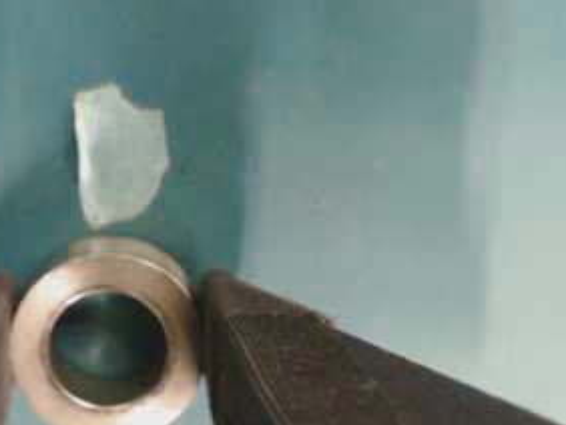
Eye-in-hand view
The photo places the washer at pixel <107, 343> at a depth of 171 mm.
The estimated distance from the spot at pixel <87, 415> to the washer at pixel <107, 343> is 11 mm.
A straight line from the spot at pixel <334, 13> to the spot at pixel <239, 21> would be 11 mm long.
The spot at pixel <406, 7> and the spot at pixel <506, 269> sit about 35 mm from each other.
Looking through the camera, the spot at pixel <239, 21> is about 151 mm away.
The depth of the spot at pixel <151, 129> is 153 mm.
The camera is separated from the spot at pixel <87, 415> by 166 mm.
